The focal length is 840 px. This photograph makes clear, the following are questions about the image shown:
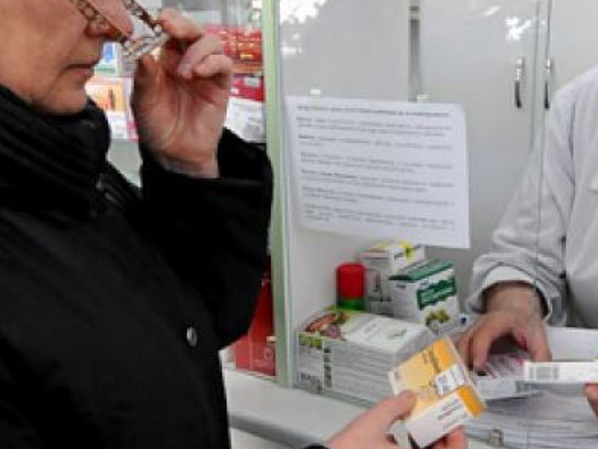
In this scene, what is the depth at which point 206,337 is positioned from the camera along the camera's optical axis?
1034 millimetres

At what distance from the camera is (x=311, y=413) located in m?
1.39

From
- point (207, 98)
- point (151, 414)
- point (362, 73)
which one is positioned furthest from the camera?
point (362, 73)

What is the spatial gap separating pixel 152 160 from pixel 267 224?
0.62 ft

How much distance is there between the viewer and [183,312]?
3.25 ft

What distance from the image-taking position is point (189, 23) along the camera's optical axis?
3.92 feet

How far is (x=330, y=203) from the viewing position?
1.35 m

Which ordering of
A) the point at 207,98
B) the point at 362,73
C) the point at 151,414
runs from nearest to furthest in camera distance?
the point at 151,414, the point at 207,98, the point at 362,73

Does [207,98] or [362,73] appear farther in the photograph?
[362,73]

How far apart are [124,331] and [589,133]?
1198 mm

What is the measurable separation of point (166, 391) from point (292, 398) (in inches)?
23.6

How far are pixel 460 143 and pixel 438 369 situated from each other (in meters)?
0.35

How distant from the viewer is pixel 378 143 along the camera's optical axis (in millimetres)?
1274

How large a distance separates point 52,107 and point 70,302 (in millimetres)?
203

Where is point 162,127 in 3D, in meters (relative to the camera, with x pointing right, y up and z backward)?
(-0.19, 0.14, -1.23)

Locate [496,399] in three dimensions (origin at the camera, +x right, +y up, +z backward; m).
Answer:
(0.31, -0.27, -1.28)

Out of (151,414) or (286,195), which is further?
(286,195)

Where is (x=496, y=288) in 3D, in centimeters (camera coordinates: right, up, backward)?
(39, -13, -162)

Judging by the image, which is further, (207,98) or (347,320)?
(347,320)

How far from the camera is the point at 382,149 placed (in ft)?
4.17

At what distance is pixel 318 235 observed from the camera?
147 cm

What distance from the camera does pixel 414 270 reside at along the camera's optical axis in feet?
5.13

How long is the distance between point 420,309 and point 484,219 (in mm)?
258
